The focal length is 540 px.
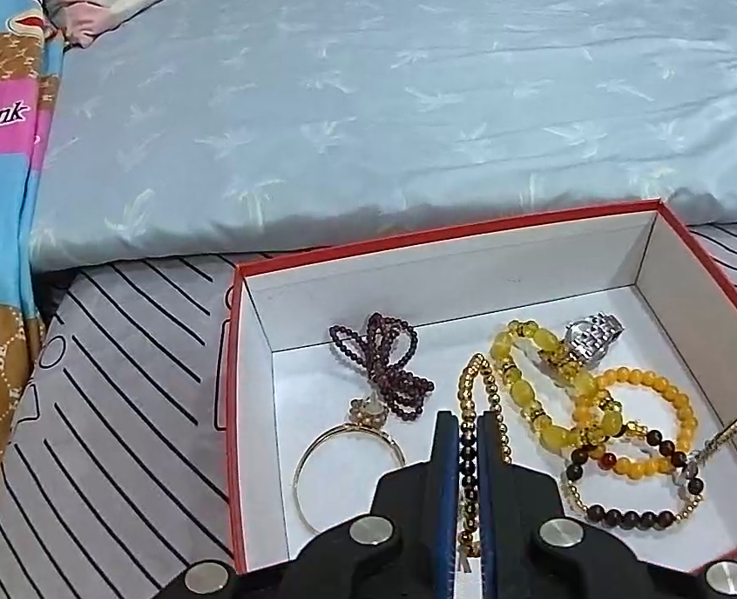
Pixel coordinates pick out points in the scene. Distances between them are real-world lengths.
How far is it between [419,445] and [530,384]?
0.066 metres

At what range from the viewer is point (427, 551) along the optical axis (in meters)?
0.076

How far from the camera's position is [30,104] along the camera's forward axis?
0.418 meters

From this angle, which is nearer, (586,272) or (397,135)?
(586,272)

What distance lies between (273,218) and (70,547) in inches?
8.75

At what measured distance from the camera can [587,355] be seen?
0.830 feet

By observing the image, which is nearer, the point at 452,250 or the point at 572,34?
the point at 452,250

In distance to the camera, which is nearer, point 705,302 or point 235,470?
point 235,470

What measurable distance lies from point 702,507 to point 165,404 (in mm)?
276

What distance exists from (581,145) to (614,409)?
0.205 metres

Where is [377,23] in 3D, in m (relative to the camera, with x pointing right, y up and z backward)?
(0.000, 0.310, -0.549)

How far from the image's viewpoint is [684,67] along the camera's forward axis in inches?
17.70

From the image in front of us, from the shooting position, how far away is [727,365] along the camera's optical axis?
218 millimetres

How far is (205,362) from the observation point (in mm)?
293

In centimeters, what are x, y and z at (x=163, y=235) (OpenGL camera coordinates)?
(-13.5, 4.0, -33.0)

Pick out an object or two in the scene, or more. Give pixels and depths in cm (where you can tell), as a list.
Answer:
- gold ring bangle (349, 471)
- small watch (593, 336): 25.8 cm
- dark bead string (384, 357)
- gold bead bracelet (480, 392)

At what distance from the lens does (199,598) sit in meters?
0.066

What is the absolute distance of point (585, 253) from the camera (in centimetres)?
27.5
